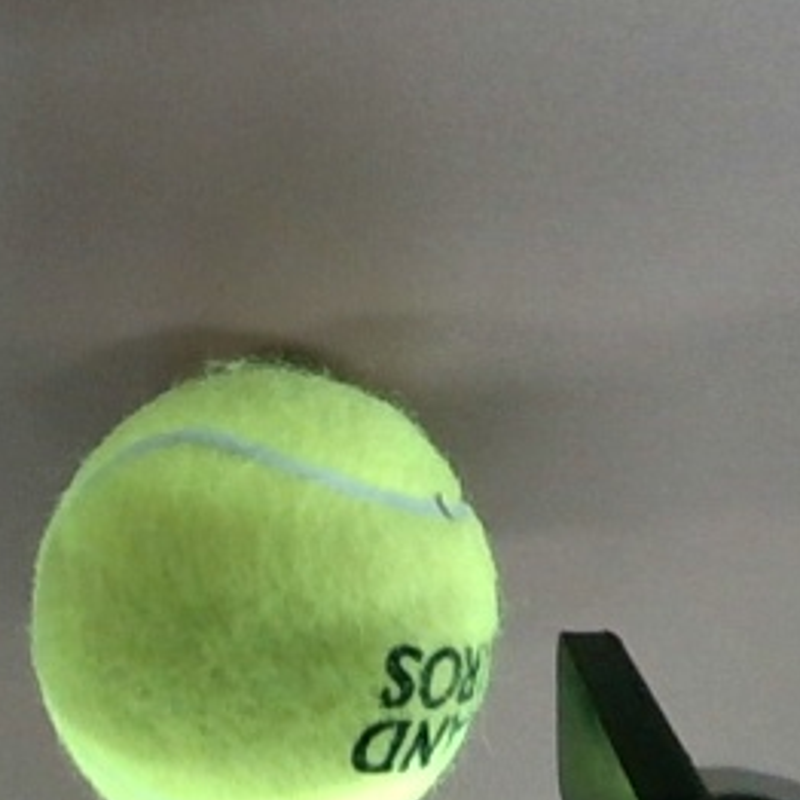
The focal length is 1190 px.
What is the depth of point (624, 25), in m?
0.174
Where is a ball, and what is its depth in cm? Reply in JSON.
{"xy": [264, 606], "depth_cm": 14.9}
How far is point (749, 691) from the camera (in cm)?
22.1
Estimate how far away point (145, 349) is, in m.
0.194
